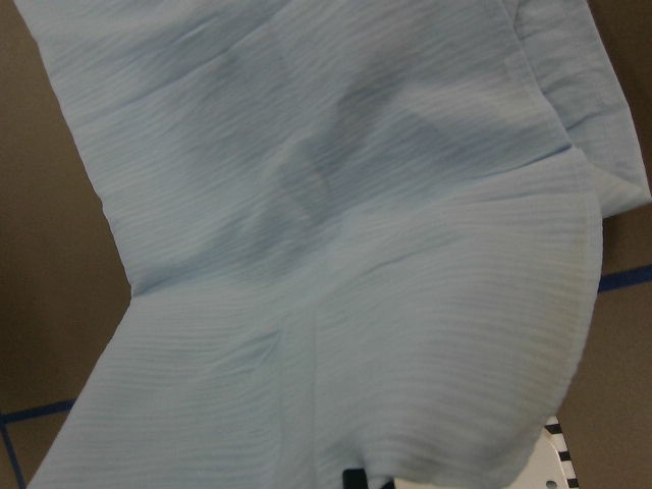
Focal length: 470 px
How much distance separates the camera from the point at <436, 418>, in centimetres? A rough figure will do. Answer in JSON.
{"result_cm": 17}
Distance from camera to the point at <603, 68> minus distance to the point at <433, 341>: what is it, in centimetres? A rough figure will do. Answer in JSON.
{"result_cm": 9}
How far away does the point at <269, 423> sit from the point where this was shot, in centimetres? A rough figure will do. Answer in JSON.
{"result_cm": 24}
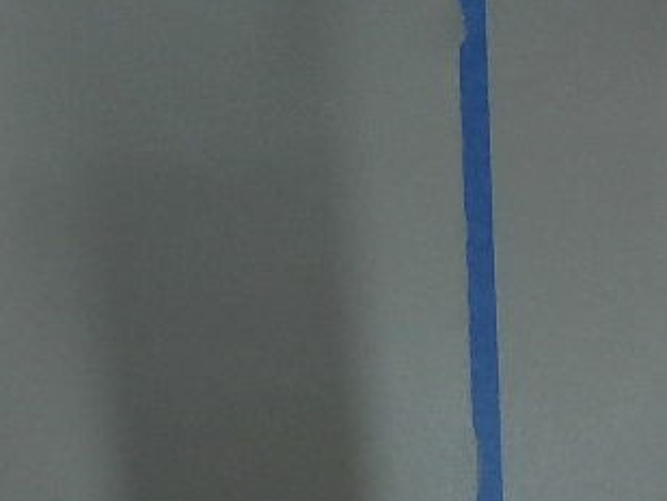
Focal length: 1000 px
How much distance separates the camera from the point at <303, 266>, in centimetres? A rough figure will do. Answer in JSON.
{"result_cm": 36}
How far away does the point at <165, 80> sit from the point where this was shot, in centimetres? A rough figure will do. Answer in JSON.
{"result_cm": 36}
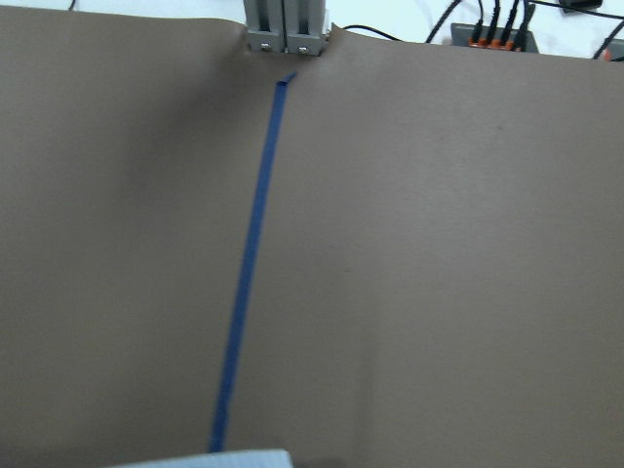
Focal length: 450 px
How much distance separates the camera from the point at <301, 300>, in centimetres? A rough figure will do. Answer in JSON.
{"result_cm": 32}
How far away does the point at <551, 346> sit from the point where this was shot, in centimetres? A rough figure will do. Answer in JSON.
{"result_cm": 31}
